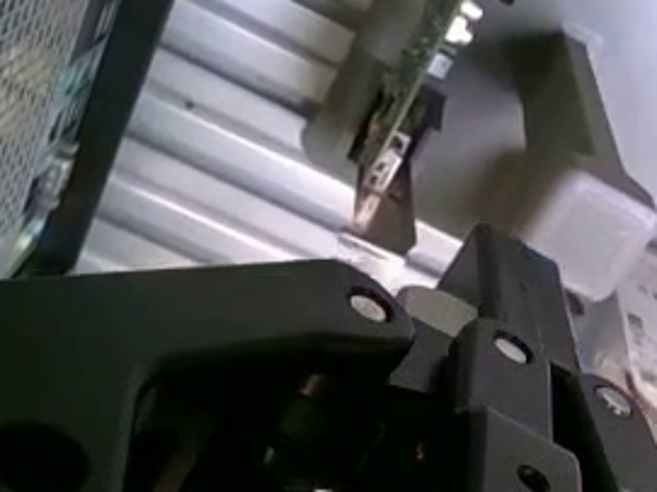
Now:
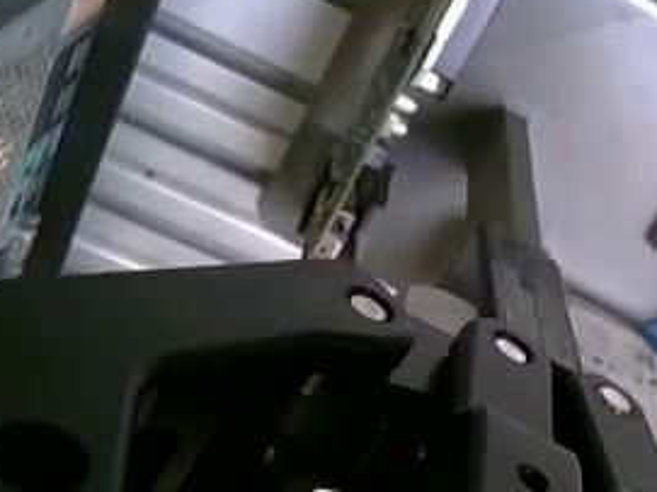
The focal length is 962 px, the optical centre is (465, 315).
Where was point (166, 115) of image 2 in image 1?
[208, 41]
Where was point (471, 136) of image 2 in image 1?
[525, 65]
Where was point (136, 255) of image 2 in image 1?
[172, 193]
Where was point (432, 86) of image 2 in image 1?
out of view
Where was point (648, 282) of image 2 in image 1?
out of view
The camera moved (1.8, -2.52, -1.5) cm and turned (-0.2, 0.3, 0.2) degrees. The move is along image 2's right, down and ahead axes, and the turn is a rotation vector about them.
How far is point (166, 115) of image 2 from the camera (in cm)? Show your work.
Same point in image 1: (208, 41)
Lens distortion: small
Corrected for the turn = (208, 41) rotated by (0.2, -0.3, -0.2) degrees = (201, 38)
Disparity in y = 38 − 115 = -77 px
Pixels from centre = 38 − 315 = -277 px
Depth = (focal length × move down − pixels from centre × move ahead) ÷ disparity = (962 × (-2.52) − (-277) × (-1.5)) ÷ (-77) = (-2424.24 − 415.5) ÷ (-77) = -2839.74 ÷ (-77) = 36.9 cm
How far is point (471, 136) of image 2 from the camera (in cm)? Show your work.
Same point in image 1: (525, 65)
Lens distortion: small
Corrected for the turn = (525, 65) rotated by (0.2, -0.3, -0.2) degrees = (519, 61)
Disparity in y = 61 − 136 = -75 px
Pixels from centre = 61 − 315 = -254 px
Depth = (focal length × move down − pixels from centre × move ahead) ÷ disparity = (962 × (-2.52) − (-254) × (-1.5)) ÷ (-75) = (-2424.24 − 381) ÷ (-75) = -2805.24 ÷ (-75) = 37.4 cm
